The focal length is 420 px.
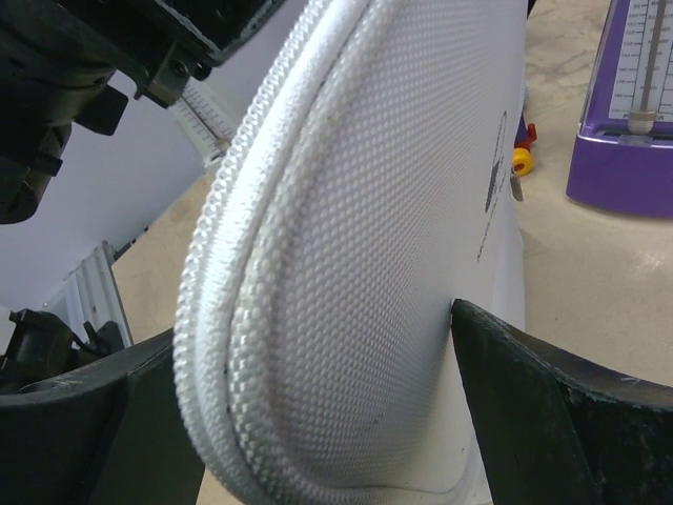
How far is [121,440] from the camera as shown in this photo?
0.243 feet

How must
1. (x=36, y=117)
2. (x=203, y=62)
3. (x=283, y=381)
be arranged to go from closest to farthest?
(x=283, y=381) < (x=203, y=62) < (x=36, y=117)

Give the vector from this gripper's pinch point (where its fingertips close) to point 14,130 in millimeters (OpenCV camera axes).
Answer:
(-158, -79, 47)

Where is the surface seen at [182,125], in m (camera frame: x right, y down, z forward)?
(-0.205, -0.168, 0.518)

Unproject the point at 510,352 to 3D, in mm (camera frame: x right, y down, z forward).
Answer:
(38, 22, 95)

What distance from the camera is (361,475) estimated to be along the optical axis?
3.41 inches

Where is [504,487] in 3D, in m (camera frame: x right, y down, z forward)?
(0.039, 0.055, 0.099)

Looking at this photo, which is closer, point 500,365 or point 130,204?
point 500,365

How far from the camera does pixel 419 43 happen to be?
2.91 inches

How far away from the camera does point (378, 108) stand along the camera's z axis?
68mm

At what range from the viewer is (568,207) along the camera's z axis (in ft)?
1.175

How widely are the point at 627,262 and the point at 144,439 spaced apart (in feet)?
1.141

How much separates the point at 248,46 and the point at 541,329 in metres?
0.610

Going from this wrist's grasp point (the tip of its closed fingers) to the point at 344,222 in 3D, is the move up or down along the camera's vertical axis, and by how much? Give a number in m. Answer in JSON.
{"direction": "up", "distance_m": 0.024}

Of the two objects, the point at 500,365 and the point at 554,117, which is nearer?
the point at 500,365

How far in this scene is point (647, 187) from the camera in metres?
0.302

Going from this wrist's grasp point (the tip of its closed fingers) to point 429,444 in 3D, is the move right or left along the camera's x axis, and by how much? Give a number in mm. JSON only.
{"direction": "right", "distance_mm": 26}

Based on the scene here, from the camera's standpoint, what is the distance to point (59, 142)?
231mm

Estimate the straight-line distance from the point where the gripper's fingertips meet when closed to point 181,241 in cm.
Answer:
52.1

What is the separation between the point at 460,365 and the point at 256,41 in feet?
2.230

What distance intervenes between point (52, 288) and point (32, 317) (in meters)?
0.336

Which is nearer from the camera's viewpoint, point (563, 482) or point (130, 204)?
point (563, 482)

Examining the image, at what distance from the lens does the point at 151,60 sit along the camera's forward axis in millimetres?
130

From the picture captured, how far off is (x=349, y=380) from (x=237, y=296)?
1.18 inches

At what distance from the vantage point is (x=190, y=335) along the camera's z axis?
58mm

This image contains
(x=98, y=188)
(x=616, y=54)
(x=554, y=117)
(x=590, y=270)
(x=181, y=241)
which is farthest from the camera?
(x=98, y=188)

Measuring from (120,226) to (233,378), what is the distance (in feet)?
2.468
